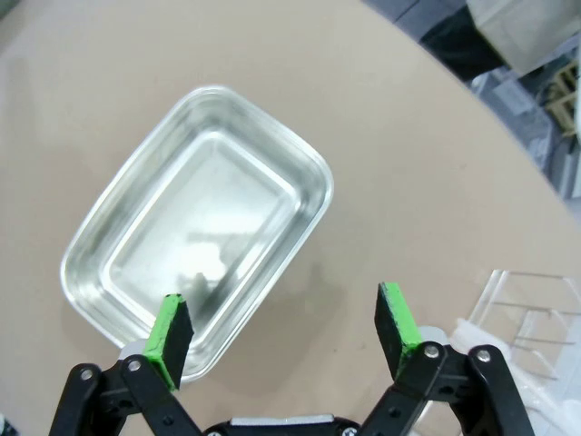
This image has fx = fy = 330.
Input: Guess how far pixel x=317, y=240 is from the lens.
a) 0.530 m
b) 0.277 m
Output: b) 0.277 m
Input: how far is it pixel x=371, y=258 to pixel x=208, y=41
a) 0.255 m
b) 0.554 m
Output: a) 0.255 m
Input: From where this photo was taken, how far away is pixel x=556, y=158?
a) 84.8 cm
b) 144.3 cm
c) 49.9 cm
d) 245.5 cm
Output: b) 144.3 cm
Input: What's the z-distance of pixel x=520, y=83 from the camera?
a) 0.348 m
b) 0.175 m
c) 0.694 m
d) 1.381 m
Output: d) 1.381 m
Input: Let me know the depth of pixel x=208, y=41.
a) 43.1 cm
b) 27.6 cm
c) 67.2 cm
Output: b) 27.6 cm
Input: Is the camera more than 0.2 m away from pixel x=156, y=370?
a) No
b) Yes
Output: a) No
